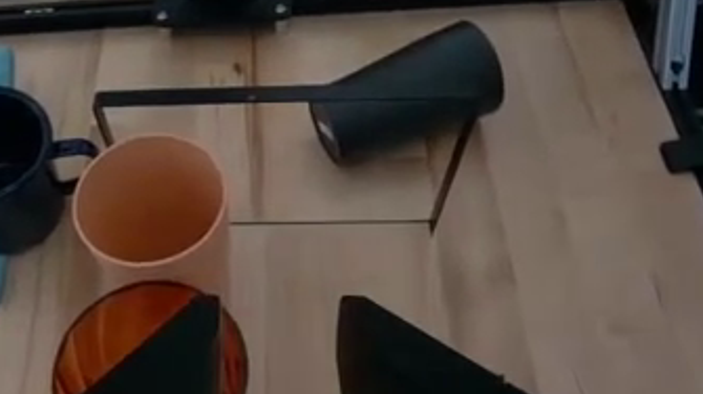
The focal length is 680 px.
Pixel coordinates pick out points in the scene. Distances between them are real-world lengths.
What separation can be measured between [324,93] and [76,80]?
0.774 feet

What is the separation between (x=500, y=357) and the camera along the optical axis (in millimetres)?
478

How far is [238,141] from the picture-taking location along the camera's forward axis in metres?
0.561

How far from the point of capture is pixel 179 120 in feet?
1.868

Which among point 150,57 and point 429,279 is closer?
point 429,279

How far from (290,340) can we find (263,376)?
0.032 m

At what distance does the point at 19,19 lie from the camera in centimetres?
60.9

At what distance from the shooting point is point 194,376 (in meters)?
0.075

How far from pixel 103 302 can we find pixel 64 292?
0.193 m

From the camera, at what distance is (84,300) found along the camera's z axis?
1.553ft

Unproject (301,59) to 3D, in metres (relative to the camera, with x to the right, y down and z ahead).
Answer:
(-0.047, -0.123, 0.614)

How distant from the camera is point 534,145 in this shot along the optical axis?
0.577 m

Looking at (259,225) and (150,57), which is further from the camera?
(150,57)

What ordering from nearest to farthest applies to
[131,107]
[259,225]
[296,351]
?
1. [296,351]
2. [259,225]
3. [131,107]

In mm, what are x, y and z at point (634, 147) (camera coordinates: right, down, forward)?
(218, -38, 583)

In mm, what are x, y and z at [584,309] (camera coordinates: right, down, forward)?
(158, 78, 503)

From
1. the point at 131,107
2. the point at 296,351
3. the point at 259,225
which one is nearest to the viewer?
the point at 296,351

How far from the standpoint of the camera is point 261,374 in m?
0.455

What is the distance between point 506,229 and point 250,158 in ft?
0.671

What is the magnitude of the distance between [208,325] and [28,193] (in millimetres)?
407

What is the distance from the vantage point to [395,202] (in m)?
0.539

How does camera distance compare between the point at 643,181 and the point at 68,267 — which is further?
the point at 643,181

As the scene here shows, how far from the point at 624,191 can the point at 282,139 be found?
265 millimetres
